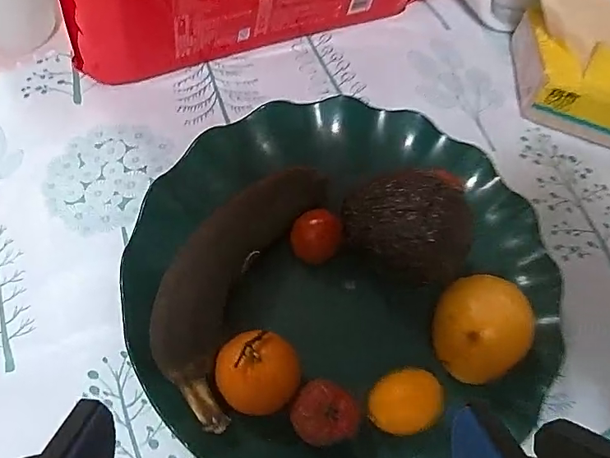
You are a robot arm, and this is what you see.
Query: Toward the cherry tomato at (314,234), does the dark green scalloped plate at (355,327) need to move up or down in the image?
Options: up | down
Result: up
Query: Considering only width, is the cherry tomato at (314,234) too wide to pass between fingers opened to 0.05m?
Options: Yes | No
Result: No
